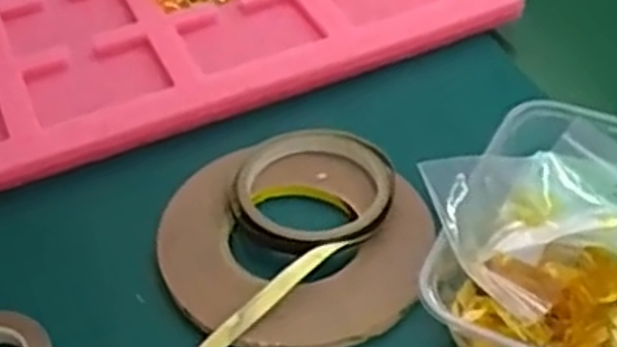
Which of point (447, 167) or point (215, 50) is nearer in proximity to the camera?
point (447, 167)

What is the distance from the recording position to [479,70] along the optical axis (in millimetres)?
652

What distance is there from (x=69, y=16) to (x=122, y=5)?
0.151 feet

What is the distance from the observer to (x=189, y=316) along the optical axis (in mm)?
484

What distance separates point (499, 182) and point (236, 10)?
0.27m

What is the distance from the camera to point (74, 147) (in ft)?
1.86

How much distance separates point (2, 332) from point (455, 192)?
251 mm

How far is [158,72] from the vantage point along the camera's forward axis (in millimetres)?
627

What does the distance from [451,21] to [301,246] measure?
0.23 m

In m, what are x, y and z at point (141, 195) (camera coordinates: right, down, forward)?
(-0.103, 0.014, 0.549)

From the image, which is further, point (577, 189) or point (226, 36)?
point (226, 36)

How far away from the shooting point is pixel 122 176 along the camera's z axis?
57.1 cm

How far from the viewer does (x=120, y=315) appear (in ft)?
1.59

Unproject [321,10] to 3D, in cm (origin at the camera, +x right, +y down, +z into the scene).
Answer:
(1.0, -11.9, 65.5)

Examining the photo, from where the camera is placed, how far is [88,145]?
57.0 centimetres

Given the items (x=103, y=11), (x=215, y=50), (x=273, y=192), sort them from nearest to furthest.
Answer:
(x=273, y=192) → (x=215, y=50) → (x=103, y=11)

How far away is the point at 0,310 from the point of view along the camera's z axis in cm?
47.9

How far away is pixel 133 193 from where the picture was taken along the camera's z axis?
55.2 centimetres

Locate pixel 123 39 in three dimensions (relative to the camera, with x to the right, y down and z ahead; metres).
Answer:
(-0.137, -0.100, 0.656)

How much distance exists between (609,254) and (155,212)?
0.823 feet

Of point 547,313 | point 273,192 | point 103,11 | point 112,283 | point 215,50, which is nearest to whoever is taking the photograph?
point 547,313

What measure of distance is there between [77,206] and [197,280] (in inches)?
4.07

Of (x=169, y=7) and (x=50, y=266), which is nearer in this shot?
(x=50, y=266)
